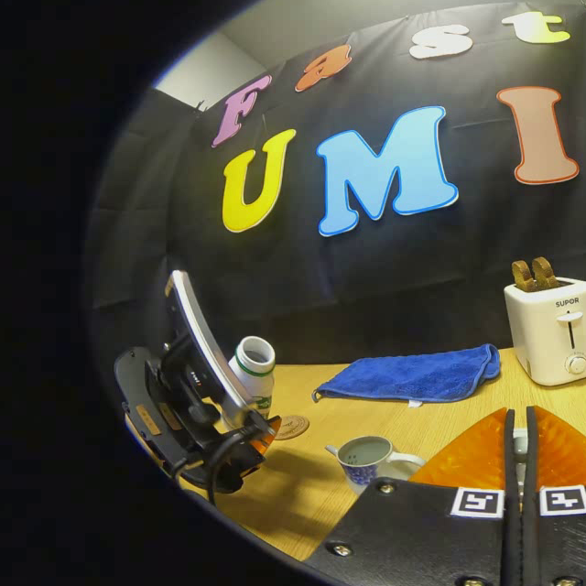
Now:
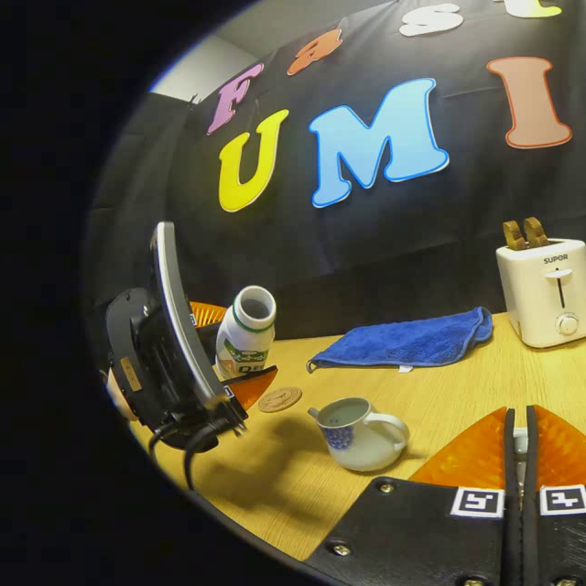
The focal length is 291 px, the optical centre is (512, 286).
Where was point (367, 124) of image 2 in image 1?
[376, 152]
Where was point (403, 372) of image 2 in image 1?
[413, 406]
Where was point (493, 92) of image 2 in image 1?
[503, 124]
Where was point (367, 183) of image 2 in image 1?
[375, 215]
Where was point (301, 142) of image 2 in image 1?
[308, 165]
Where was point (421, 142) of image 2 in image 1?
[430, 174]
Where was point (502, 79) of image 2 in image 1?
[511, 110]
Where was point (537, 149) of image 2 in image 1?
[545, 185]
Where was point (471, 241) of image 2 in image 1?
[478, 277]
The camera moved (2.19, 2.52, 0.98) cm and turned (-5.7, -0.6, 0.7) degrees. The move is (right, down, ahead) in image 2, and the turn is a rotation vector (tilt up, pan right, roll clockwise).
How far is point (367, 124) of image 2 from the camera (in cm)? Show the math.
Match in image 1: (376, 152)
Lens distortion: too large to triangulate
Depth ≈ 55.7 cm
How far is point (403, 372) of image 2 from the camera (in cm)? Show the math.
Match in image 1: (413, 406)
Lens distortion: too large to triangulate
Depth ≈ 42.0 cm
